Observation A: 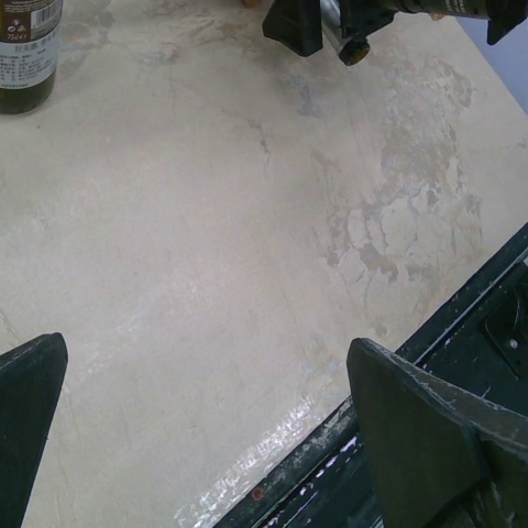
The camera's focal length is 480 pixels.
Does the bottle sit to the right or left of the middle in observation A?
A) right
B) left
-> B) left
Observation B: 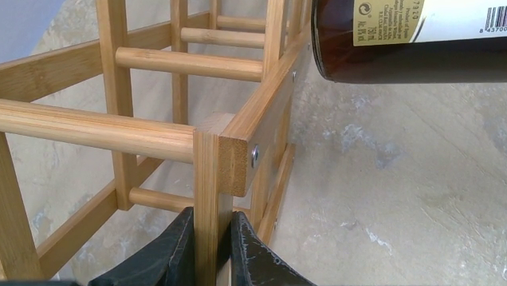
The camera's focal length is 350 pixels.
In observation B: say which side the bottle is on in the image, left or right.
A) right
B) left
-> A) right
